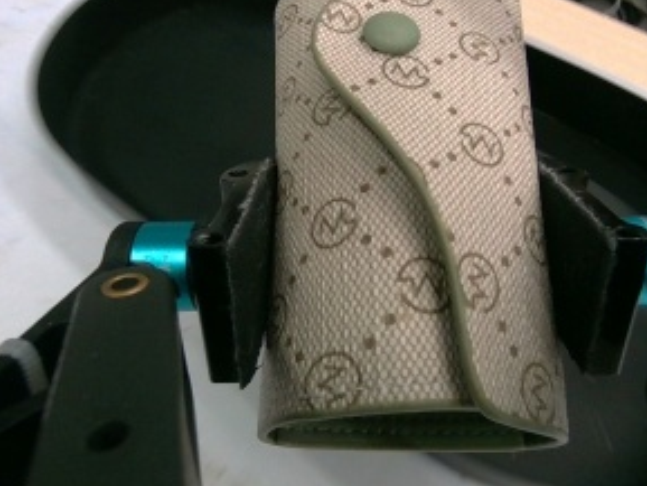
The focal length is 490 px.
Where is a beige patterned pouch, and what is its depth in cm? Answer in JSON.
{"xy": [415, 361], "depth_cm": 7.9}
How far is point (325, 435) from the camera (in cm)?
9.9
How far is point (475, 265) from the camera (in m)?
0.08
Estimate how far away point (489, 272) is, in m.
0.09
